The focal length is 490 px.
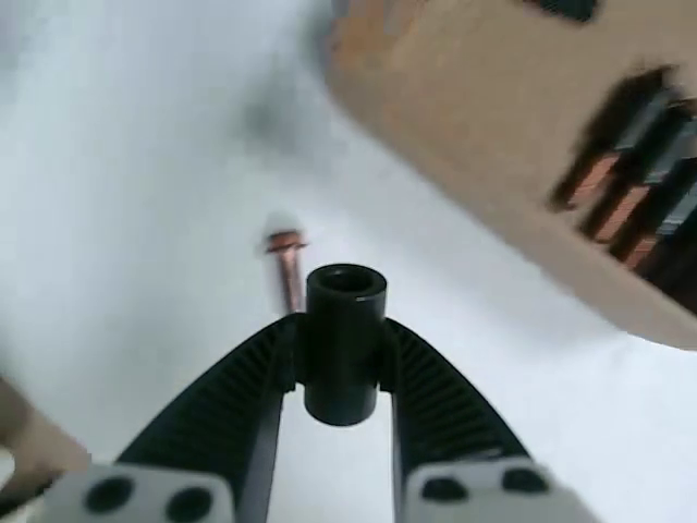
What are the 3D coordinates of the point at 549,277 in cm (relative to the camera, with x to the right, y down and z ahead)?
(9.2, 0.7, 23.5)

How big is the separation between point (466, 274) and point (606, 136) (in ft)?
0.293

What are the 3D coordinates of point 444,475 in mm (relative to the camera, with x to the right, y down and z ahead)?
(14, 35, 81)

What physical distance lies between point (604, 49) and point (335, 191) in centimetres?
14.3

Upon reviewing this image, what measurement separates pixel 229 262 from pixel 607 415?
196 mm

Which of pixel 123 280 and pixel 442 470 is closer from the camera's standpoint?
pixel 442 470

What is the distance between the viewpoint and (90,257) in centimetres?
24.2

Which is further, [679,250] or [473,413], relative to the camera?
[679,250]

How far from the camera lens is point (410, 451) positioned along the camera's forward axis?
88 millimetres

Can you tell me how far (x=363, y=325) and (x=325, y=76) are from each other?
0.506 ft

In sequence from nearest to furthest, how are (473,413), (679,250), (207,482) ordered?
(207,482), (473,413), (679,250)

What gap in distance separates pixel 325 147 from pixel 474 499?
19.0 centimetres

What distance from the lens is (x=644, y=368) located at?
0.769 feet

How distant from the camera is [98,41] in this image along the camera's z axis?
0.240m

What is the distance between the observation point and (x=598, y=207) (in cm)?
23.4

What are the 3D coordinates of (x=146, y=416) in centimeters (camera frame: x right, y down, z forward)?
(-10.4, 7.6, 24.1)

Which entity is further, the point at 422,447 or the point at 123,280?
the point at 123,280

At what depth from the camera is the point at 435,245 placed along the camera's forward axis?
237 millimetres

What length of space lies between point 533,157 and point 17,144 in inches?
9.90

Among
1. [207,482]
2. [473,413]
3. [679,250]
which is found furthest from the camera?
[679,250]

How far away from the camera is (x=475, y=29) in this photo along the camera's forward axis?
0.766ft

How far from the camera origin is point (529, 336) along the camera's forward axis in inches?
9.29

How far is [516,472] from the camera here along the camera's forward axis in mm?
80
